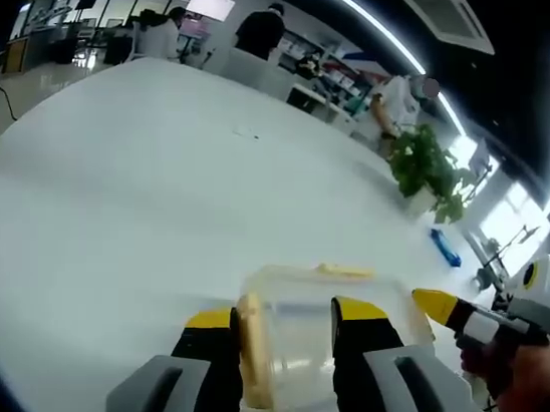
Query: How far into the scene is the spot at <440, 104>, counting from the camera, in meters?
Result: 3.717 m
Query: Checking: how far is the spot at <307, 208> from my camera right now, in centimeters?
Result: 33.9 cm
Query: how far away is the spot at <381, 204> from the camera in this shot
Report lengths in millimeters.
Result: 551 mm
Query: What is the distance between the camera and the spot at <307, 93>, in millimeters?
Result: 2685 mm
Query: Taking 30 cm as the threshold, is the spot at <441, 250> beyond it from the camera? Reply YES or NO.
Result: YES
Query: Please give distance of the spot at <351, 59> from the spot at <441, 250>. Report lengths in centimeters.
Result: 529.8 cm
